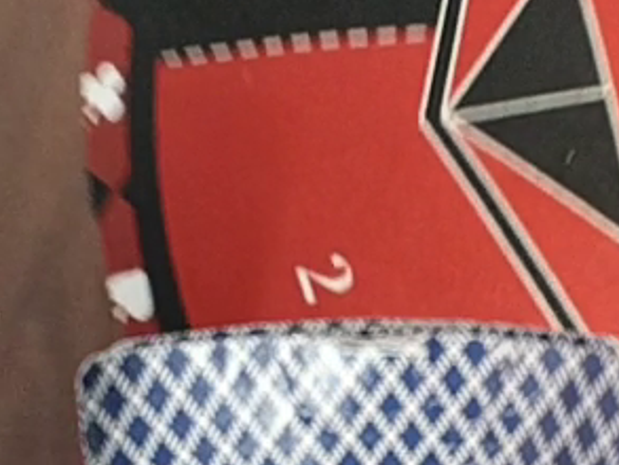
Looking through the camera, the spot at x=598, y=406 is about 57 millimeters away.
The actual distance between the spot at x=271, y=108 and the spot at x=598, y=406 is close to 143 millimeters.
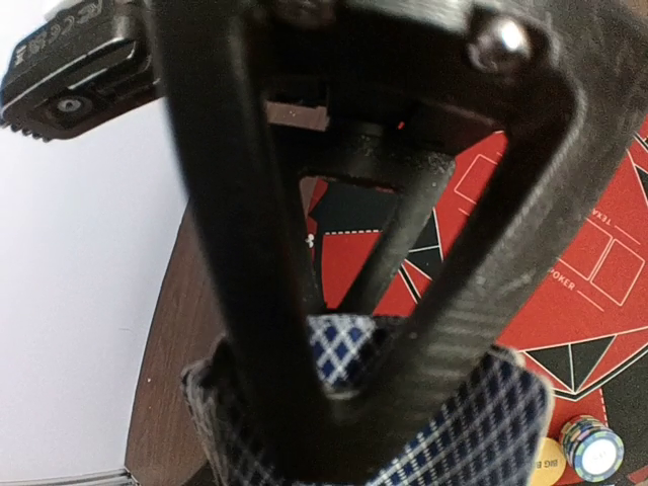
Looking through the camera, the spot at x=114, y=163 is about 388 millimeters away.
The actual distance between the spot at x=123, y=333 and the spot at x=137, y=237 is close to 153 millimeters.
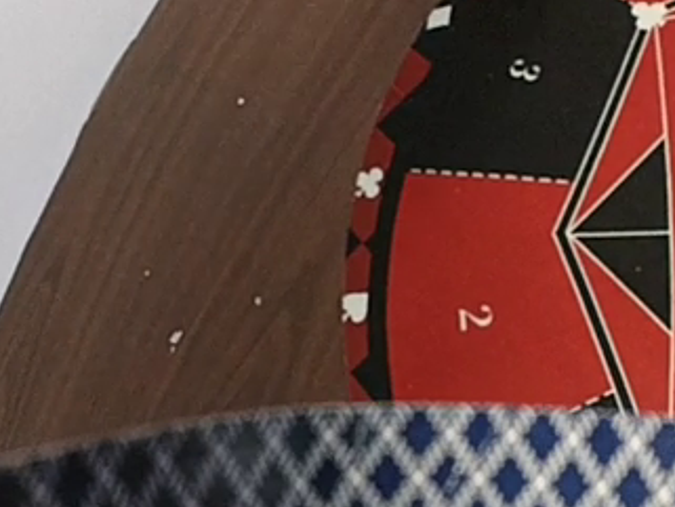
Looking through the camera, the spot at x=625, y=3 is about 293 millimeters away.
The actual distance between the spot at x=488, y=247 and the spot at x=152, y=333 is close to 190 millimeters.
